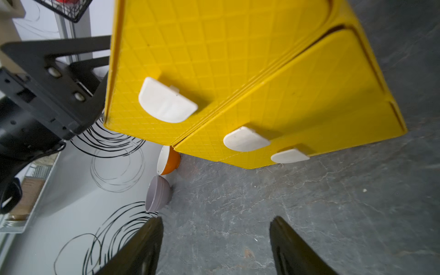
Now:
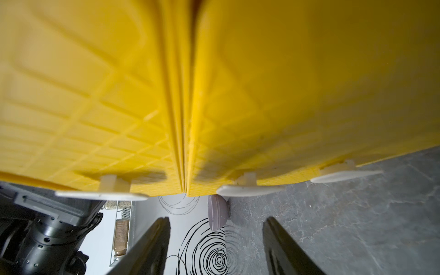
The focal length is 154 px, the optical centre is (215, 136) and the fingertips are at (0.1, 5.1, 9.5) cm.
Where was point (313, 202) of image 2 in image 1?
[258, 184]
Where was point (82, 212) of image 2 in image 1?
[83, 120]
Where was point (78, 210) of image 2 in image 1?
[80, 116]
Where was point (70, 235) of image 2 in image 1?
[23, 151]
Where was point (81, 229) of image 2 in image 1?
[38, 149]
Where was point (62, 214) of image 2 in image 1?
[63, 115]
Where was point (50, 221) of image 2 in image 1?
[8, 125]
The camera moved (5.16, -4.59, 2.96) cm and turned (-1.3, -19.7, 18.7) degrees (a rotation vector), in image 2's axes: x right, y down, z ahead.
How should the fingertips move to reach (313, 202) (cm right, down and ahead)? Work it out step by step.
In image 1: (258, 184)
Lens distortion: small
Corrected for the turn = (258, 184) rotated by (1.3, 19.7, -18.7) degrees = (339, 160)
Parallax in y = 160 − 202 = -42 px
Pixels from centre = 160 − 136 = 24 px
Depth = (focal length × move down − pixels from centre × move ahead) / parallax = (154 × (-4.59) − 24 × 2.96) / (-42) = (-706.86 − 71.04) / (-42) = -777.9 / (-42) = 18.5 cm
Right of the camera ≈ 11.8 cm
Down from the camera ≈ 7.4 cm
From the fingertips = (right, down, depth) − fingertips = (11.8, 7.4, 18.5) − (0.1, 5.1, 9.5) = (11.7, 2.3, 9.0) cm
Between the fingers? no
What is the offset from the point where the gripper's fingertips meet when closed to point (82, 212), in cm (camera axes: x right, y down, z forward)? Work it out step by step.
In image 1: (83, 120)
Lens distortion: small
Corrected for the turn = (83, 120) rotated by (1.3, 19.7, -18.7) degrees = (156, 147)
Parallax in x = 156 − 82 = 74 px
Pixels from centre = 156 − 215 = -59 px
Depth = (focal length × move right − pixels from centre × move ahead) / parallax = (154 × 5.16 − (-59) × 2.96) / 74 = (794.64 − (-174.64)) / 74 = 969.28 / 74 = 13.1 cm
Right of the camera ≈ -11.4 cm
Down from the camera ≈ 6.0 cm
From the fingertips = (right, down, depth) − fingertips = (-11.4, 6.0, 13.1) − (0.1, 5.1, 9.5) = (-11.5, 0.9, 3.6) cm
Between the fingers? no
